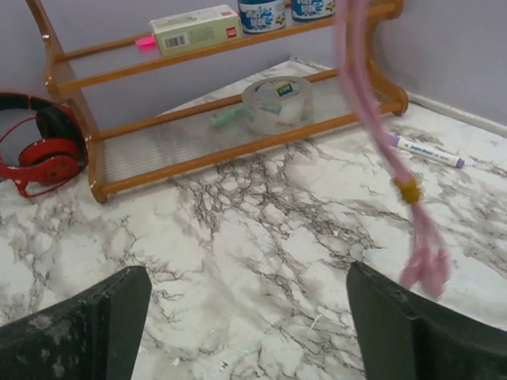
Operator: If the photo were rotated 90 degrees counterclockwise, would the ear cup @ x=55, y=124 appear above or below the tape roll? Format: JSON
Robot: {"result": "below"}
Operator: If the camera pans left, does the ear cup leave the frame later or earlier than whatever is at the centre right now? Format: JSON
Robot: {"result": "later"}
